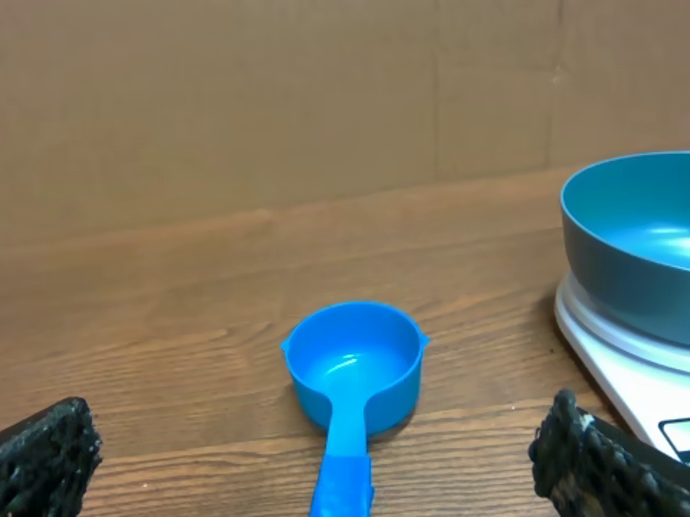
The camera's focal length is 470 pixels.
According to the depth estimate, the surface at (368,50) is 53.7 cm from the camera.
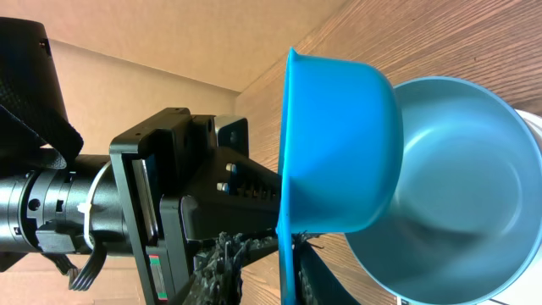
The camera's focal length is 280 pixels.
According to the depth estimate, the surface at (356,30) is 44.1 cm from the camera.
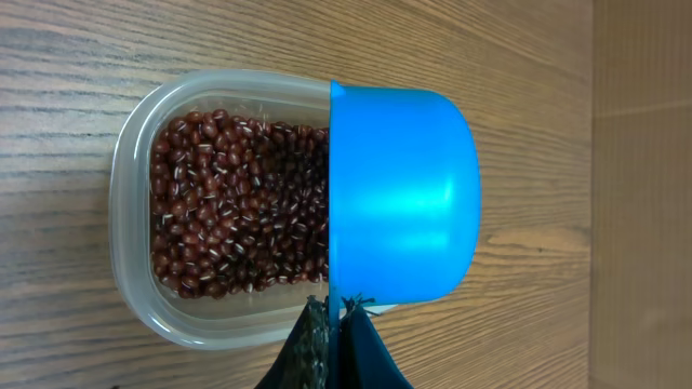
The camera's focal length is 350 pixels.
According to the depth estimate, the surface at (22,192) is 15.9 cm from the camera.
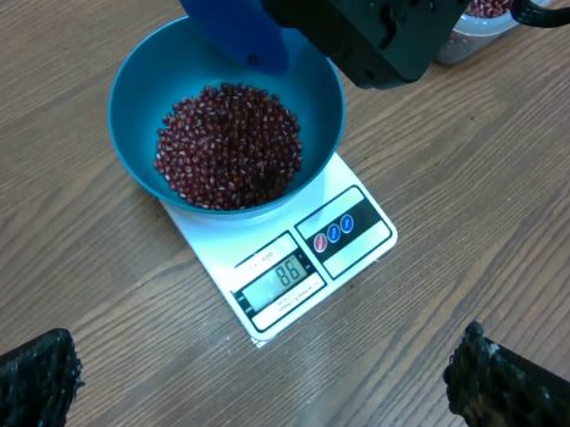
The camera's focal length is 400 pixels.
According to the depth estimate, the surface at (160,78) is 31.7 cm from the camera.
